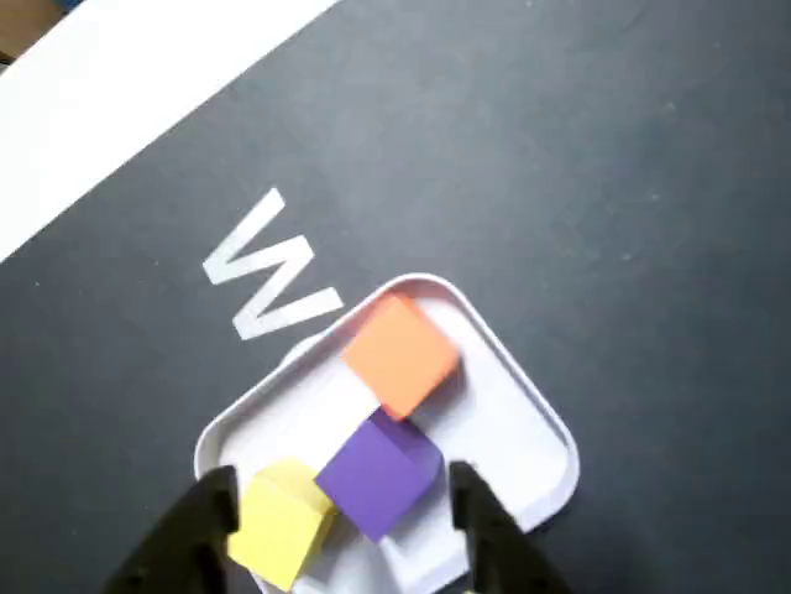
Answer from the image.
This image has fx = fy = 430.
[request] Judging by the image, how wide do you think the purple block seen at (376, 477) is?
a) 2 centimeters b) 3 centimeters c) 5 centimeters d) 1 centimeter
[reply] b)
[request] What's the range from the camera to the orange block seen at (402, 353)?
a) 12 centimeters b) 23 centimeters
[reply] a)
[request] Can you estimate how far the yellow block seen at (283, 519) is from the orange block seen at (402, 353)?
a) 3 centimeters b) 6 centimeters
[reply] b)
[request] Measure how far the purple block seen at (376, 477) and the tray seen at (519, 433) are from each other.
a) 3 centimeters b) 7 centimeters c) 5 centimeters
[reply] c)
